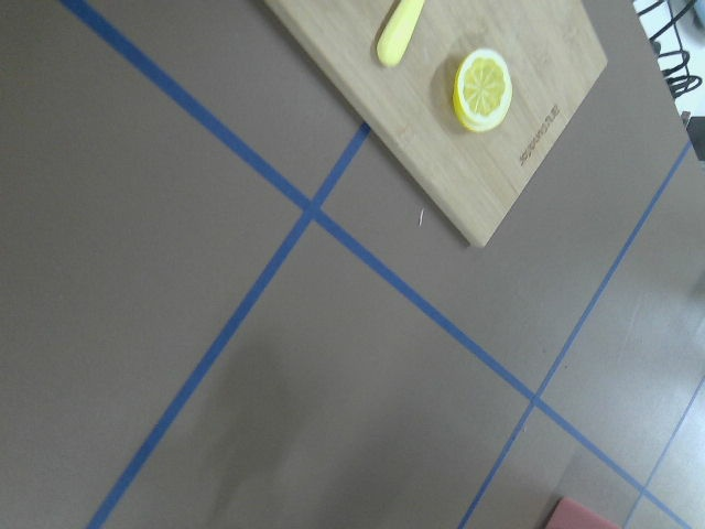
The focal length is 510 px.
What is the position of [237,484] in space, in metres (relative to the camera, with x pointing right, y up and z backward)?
(-0.096, -0.180, -0.425)

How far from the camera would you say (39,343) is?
0.32 meters

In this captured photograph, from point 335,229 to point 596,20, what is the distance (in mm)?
361

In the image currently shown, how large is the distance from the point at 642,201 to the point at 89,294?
2.075 ft

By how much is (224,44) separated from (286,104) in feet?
0.19

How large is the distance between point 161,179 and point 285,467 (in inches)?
10.46

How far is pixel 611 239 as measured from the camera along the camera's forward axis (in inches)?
24.86

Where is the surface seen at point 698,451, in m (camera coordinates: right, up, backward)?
(0.639, -0.340, -0.941)

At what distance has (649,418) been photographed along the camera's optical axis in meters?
0.80

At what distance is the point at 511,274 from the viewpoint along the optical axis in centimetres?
54.8

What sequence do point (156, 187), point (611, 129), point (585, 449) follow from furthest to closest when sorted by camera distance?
point (585, 449), point (611, 129), point (156, 187)

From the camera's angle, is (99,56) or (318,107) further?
(318,107)

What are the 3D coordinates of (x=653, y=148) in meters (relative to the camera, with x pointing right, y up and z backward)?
(0.373, 0.148, -0.634)

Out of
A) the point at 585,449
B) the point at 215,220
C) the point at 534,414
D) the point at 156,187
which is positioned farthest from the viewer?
the point at 585,449

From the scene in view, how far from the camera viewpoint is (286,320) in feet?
1.36

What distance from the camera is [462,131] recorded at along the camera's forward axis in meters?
0.45

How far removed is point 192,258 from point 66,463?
0.534 ft

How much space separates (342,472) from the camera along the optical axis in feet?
1.58

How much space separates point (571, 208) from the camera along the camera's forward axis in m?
0.58

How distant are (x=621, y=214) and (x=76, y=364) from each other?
60.5 cm

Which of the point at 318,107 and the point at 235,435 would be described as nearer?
the point at 318,107

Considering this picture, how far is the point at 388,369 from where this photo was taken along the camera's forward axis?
485 mm

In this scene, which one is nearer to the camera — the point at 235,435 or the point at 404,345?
the point at 235,435
